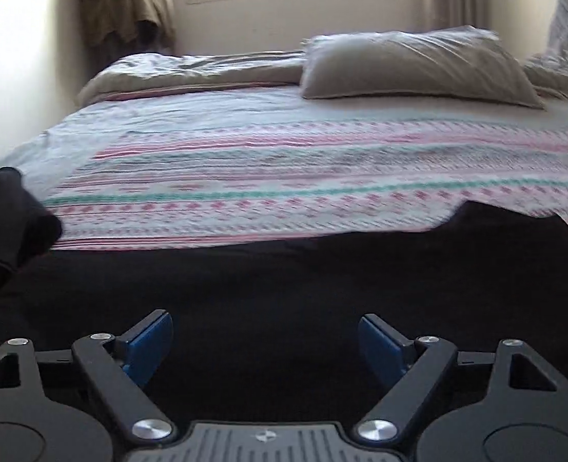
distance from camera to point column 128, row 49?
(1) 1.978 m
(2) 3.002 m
1
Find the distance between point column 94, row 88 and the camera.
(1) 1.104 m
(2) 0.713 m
1
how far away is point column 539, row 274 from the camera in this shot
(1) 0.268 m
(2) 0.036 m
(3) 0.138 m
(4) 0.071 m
1
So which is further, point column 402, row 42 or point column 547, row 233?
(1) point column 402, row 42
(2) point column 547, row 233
1
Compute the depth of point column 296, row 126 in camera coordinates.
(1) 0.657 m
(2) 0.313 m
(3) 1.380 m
1
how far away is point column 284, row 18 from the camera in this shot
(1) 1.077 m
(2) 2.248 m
2
